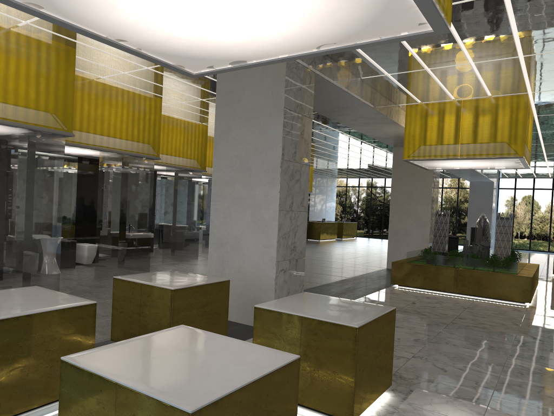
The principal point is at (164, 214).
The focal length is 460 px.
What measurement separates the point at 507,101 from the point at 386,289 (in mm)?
6391

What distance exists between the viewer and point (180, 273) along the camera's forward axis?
8.29m

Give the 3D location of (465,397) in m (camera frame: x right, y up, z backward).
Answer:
(3.99, -2.43, -6.15)

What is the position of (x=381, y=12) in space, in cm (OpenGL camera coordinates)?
(191, 177, -405)

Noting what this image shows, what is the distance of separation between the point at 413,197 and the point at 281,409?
751 inches

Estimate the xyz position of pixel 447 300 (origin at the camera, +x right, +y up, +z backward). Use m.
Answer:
(8.16, -2.46, -13.33)

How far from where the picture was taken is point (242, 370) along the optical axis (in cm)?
349

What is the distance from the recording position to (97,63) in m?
11.9

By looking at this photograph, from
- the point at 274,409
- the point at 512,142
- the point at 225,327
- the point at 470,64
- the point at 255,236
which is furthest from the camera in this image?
the point at 512,142

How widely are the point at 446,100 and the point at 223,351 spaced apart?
13.6 metres

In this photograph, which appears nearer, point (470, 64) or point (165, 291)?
point (165, 291)

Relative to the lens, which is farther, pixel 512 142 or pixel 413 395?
pixel 512 142

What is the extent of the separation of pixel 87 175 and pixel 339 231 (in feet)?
101

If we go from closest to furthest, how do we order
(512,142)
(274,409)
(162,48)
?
(274,409), (162,48), (512,142)

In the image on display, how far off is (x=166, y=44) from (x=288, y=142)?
4753 mm

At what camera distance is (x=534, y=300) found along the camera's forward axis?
549 inches

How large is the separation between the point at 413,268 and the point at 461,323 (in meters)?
4.63

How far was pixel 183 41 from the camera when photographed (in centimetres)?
502

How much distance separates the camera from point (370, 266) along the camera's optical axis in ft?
68.4

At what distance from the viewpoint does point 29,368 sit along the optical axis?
195 inches

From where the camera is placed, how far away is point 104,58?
11.4m

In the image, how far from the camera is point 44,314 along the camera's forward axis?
5060mm
